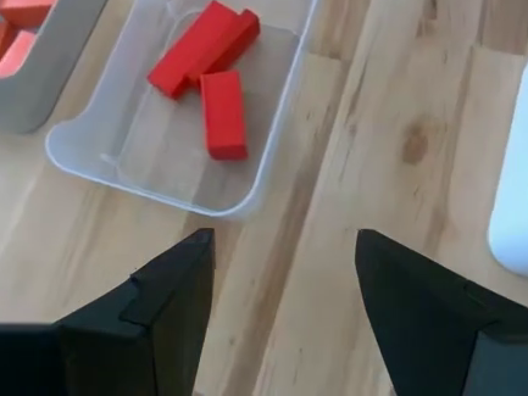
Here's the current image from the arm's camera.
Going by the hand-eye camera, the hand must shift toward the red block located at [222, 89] up.
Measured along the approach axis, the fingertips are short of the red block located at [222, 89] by 21.0 cm.
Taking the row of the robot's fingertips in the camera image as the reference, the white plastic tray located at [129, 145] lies above it.
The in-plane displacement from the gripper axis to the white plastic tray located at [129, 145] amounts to 11.8 cm to the left and 3.0 cm down.
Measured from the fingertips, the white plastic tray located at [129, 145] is 25.6 cm away.
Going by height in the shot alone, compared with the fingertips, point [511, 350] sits lower.
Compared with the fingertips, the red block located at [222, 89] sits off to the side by 3.7 cm to the left.
